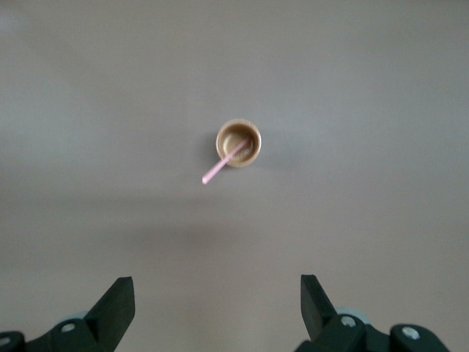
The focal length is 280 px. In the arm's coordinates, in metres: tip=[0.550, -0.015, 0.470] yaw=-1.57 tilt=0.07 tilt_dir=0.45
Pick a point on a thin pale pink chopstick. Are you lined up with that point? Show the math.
Thin pale pink chopstick: at (222, 163)
Where the gripper would land: (235, 192)
Gap right in the picture ≈ -0.020 m
Gap up in the picture ≈ 0.067 m
Picture right, in the arm's axes = (cos(yaw), sin(yaw)) = (cos(-1.57), sin(-1.57)) = (0.001, -1.000)
Picture up, in the arm's axes = (-sin(yaw), cos(yaw)) = (1.000, 0.001)
Move = gap right * picture right + gap up * picture up = -0.020 * (0.001, -1.000) + 0.067 * (1.000, 0.001) = (0.067, 0.020) m
Goal = tip + move = (0.550, -0.015) + (0.067, 0.020) = (0.617, 0.005) m
Distance to move = sqrt(0.067^2 + 0.020^2) = 0.070 m
Lined up (within 0.02 m)? 0.070 >= 0.02, so no
